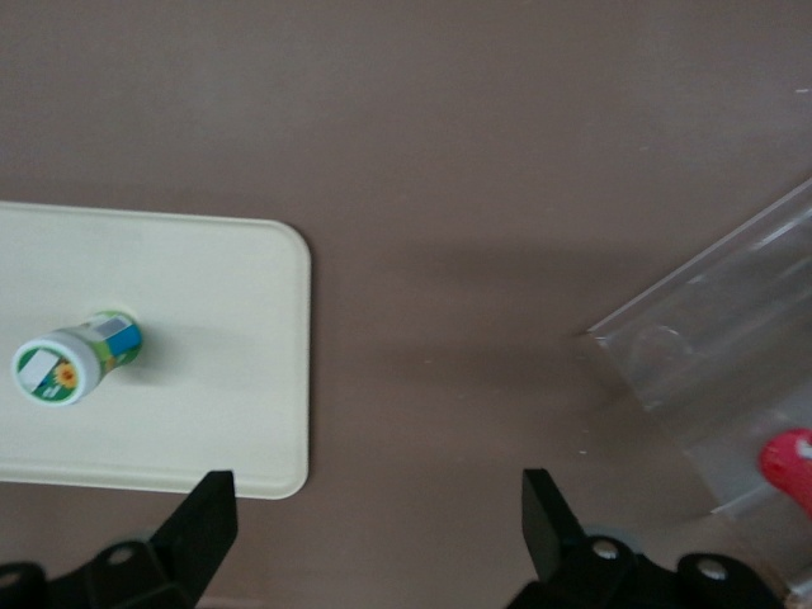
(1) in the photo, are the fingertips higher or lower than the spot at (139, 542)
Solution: higher
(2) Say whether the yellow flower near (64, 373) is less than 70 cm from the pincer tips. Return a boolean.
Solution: true
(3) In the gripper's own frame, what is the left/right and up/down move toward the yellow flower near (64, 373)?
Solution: 24.9 cm to the left / 2.3 cm down
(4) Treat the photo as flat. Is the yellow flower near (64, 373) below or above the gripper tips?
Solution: above
